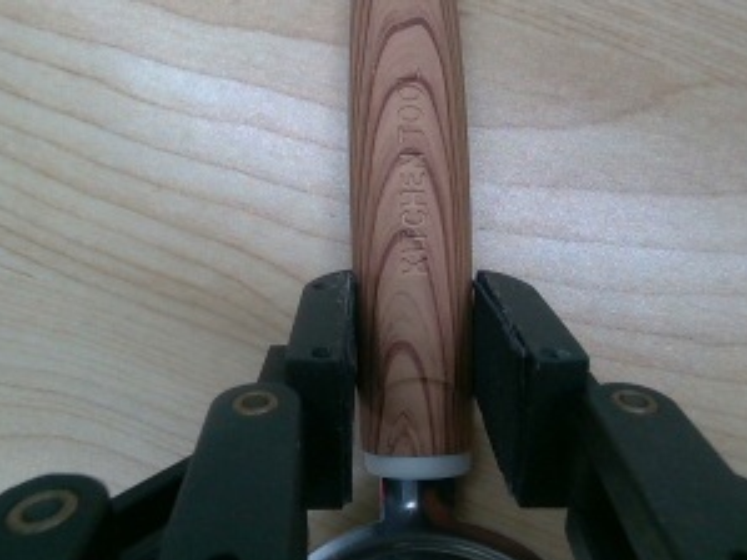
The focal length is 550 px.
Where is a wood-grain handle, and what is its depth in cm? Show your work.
Location: (413, 251)
Edge pixels: (352, 240), (467, 236)
Size in the image = sqrt((467 - 352)^2 + (240 - 236)^2) = 115 px
True size: about 2.0 cm
Depth = focal length * true size / size in the image = 550 * 2.0 / 115 = 9.6 cm
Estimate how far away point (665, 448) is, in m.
0.061
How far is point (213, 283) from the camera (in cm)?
12.1
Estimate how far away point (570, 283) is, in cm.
11.5
